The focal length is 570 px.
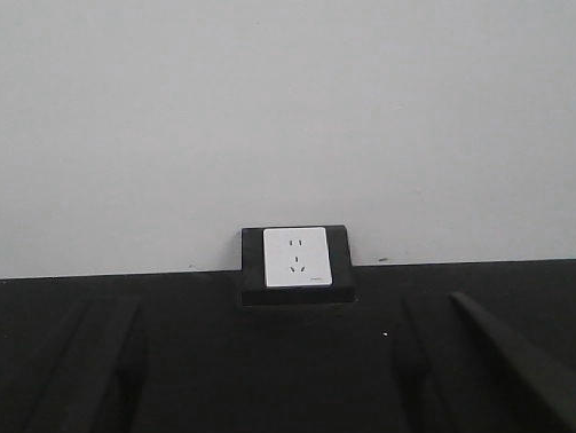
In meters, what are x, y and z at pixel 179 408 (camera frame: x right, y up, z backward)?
(-0.111, -0.195, -0.590)

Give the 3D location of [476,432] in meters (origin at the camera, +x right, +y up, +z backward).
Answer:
(0.025, -0.029, -0.080)

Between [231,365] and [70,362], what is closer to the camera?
[70,362]

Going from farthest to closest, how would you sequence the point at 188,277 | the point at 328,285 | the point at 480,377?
the point at 188,277 → the point at 328,285 → the point at 480,377

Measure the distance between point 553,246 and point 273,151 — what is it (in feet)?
1.42

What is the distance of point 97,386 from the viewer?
0.292 ft

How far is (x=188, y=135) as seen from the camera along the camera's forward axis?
726 mm

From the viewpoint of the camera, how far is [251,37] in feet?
2.22

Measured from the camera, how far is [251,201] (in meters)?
0.78

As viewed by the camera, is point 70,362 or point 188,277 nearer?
point 70,362

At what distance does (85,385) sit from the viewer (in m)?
0.09

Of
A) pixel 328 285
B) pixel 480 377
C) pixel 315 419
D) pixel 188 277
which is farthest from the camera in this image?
pixel 188 277

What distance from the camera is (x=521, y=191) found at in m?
0.80

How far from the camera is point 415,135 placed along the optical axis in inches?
29.52

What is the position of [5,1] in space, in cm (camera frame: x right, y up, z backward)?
(-32.8, 24.9, -64.0)

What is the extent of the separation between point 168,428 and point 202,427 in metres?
0.03

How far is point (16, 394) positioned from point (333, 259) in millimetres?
676

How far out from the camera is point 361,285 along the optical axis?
0.79m

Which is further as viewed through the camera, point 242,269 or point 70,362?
point 242,269

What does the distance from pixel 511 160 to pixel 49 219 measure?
2.066ft

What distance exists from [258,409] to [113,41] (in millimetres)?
451

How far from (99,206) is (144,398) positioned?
10.98 inches

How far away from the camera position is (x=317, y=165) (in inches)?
29.85
